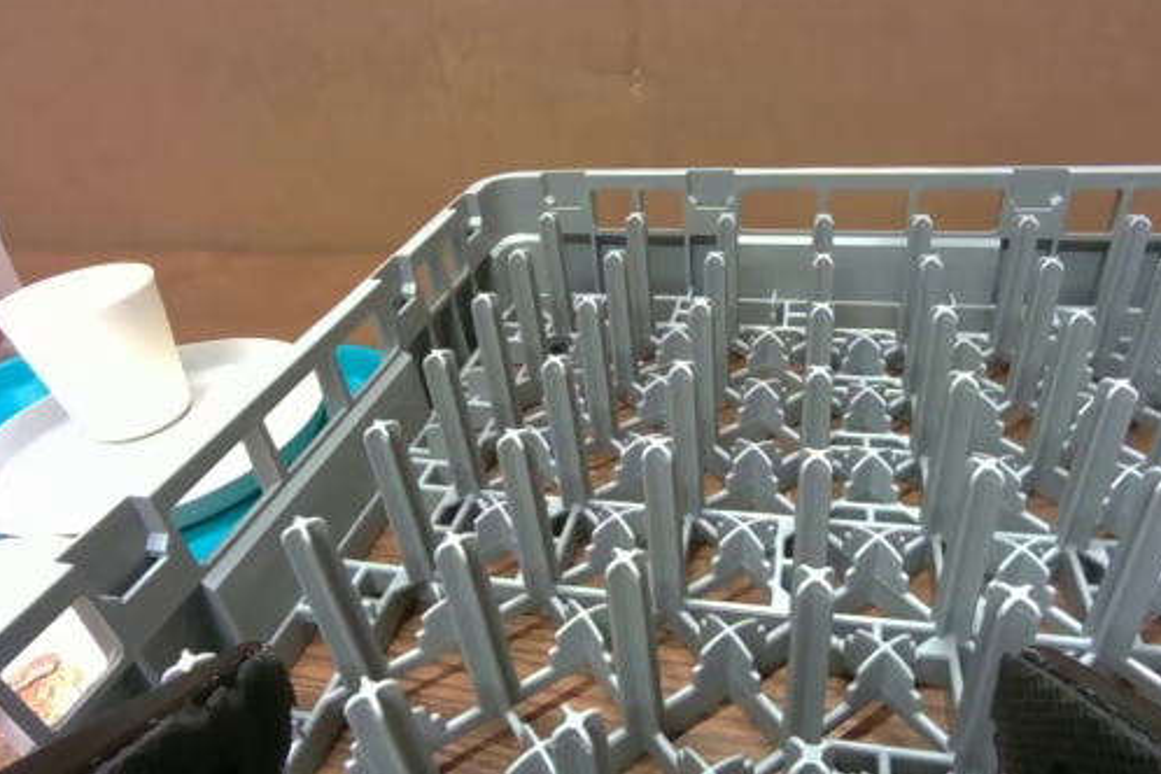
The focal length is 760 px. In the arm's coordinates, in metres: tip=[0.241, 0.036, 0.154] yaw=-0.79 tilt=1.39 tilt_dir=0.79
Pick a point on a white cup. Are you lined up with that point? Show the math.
White cup: pixel (80, 320)
Spot straight below the gripper: below the picture
Offset right in the picture: about -0.298 m
Offset up in the picture: about 0.284 m
Picture right, in the arm's axes = (cos(yaw), sin(yaw)) = (cos(-0.79), sin(-0.79)) = (0.704, -0.710)
Picture up, in the arm's axes = (-sin(yaw), cos(yaw)) = (0.710, 0.704)
Move = offset right * picture right + offset up * picture up = -0.298 * (0.704, -0.710) + 0.284 * (0.710, 0.704) = (-0.008, 0.412) m
Goal = tip + move = (0.241, 0.036) + (-0.008, 0.412) = (0.233, 0.448) m
Distance to move = sqrt((-0.008)^2 + 0.412^2) = 0.412 m
Lined up (within 0.02 m)? 0.412 >= 0.02, so no
